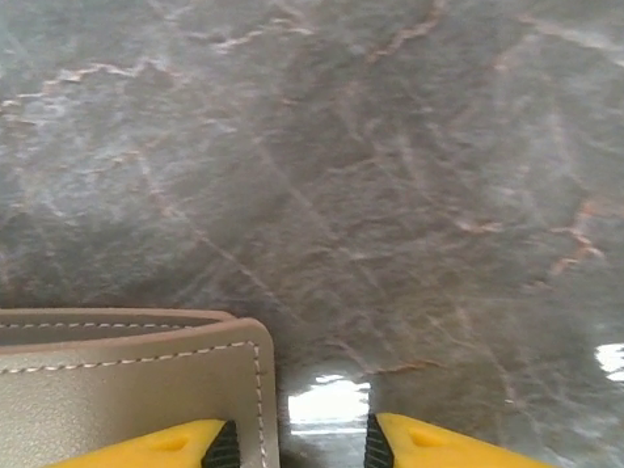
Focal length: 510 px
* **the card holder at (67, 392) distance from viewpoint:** 0.081 metres
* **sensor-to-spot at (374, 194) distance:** 0.085 metres
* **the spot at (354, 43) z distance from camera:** 0.079 metres
